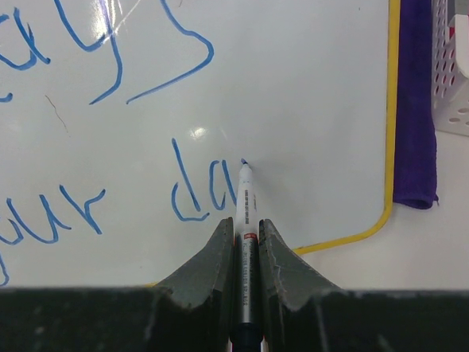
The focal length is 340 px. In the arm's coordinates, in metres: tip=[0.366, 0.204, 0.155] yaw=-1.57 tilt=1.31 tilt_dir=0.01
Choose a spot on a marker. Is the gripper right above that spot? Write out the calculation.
Marker: pixel (246, 221)
Going straight down, the gripper lands at: (247, 225)
Error right in the image ≈ 0.000 m
Error up in the image ≈ -0.002 m
Image right, in the arm's axes = (cos(yaw), sin(yaw)) = (cos(-1.57), sin(-1.57)) = (0.001, -1.000)
Image up, in the arm's axes = (-sin(yaw), cos(yaw)) = (1.000, 0.001)
Move = error right × image right + error up × image up = 0.000 × (0.001, -1.000) + (-0.002) × (1.000, 0.001) = (-0.002, 0.000) m
Target = tip + move = (0.366, 0.204) + (-0.002, 0.000) = (0.364, 0.204) m
Length of the move = √((-0.002)² + 0.000²) = 0.002 m
Lined up (within 0.02 m)? 0.002 < 0.02, so yes
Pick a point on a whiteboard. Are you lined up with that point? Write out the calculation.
Whiteboard: pixel (298, 83)
Going straight down, the gripper lands at: (247, 225)
Error right in the image ≈ 0.029 m
Error up in the image ≈ 0.094 m
Image right, in the arm's axes = (cos(yaw), sin(yaw)) = (cos(-1.57), sin(-1.57)) = (0.001, -1.000)
Image up, in the arm's axes = (-sin(yaw), cos(yaw)) = (1.000, 0.001)
Move = error right × image right + error up × image up = 0.029 × (0.001, -1.000) + 0.094 × (1.000, 0.001) = (0.094, -0.029) m
Target = tip + move = (0.366, 0.204) + (0.094, -0.029) = (0.460, 0.175) m
Length of the move = √(0.094² + (-0.029)²) = 0.098 m
Lined up (within 0.02 m)? 0.098 ≥ 0.02, so no
